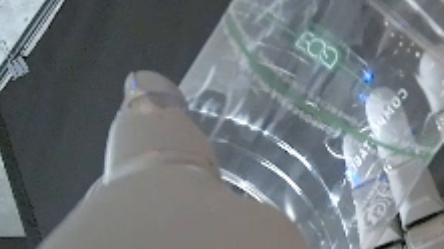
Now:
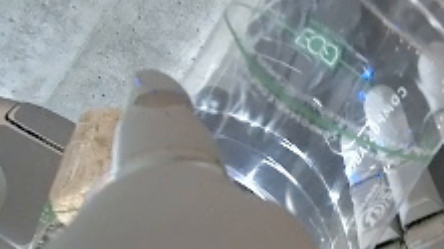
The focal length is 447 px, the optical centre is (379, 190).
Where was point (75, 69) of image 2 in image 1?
out of view
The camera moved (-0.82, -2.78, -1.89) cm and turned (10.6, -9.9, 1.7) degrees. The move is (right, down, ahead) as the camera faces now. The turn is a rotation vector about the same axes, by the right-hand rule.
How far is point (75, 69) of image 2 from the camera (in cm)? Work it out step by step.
Match in image 1: out of view, so can't triangulate
Estimated depth ~ 91.5 cm
